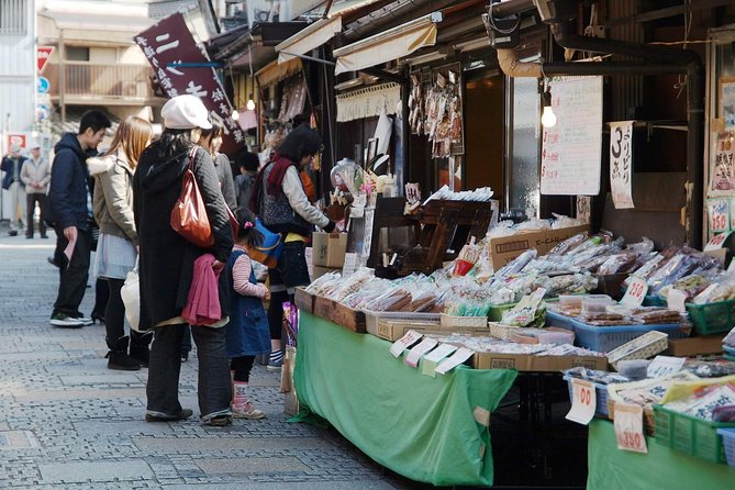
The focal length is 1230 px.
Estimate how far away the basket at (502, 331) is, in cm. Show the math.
Edges: (488, 322), (519, 329)
Actual size ≈ 16.5 cm
Size in pixels = √((519 − 488)² + (329 − 322)²) = 32 px
Distance from the camera = focal length × actual size ÷ size in pixels = 1230 × 16.5 ÷ 32 = 634.2 cm
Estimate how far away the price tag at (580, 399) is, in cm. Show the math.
Edges: (585, 380), (579, 424)
Actual size ≈ 18.7 cm
Size in pixels = √((585 − 579)² + (424 − 380)²) = 44 px
Distance from the camera = focal length × actual size ÷ size in pixels = 1230 × 18.7 ÷ 44 = 522.8 cm
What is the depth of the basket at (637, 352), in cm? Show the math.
Edges: (607, 362), (668, 335)
Actual size ≈ 31.1 cm
Size in pixels = √((668 − 607)² + (362 − 335)²) = 67 px
Distance from the camera = focal length × actual size ÷ size in pixels = 1230 × 31.1 ÷ 67 = 570.9 cm
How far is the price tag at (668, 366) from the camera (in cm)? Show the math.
Edges: (647, 366), (682, 368)
Actual size ≈ 15.0 cm
Size in pixels = √((682 − 647)² + (368 − 366)²) = 35 px
Distance from the camera = focal length × actual size ÷ size in pixels = 1230 × 15.0 ÷ 35 = 527.1 cm
